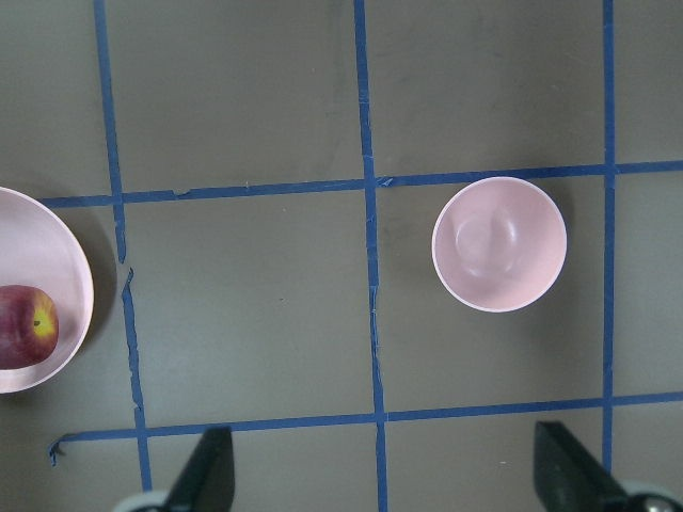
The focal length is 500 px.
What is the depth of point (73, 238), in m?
0.45
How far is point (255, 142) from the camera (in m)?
0.47
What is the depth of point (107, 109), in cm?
46.5
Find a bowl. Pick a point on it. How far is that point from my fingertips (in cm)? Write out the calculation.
Where the fingertips would meet: pixel (380, 436), depth ~ 16.0 cm
Bowl: pixel (498, 237), depth ~ 48.4 cm
Ahead = object depth - fingertip depth = 48.4 - 16.0 = 32.4 cm
Right of the fingertips ~ 14.0 cm
Down from the fingertips ~ -7.8 cm
Distance = sqrt(ahead**2 + right**2 + down**2) = sqrt(32.4**2 + 14.0**2 + (-7.8)**2) = 36.1 cm
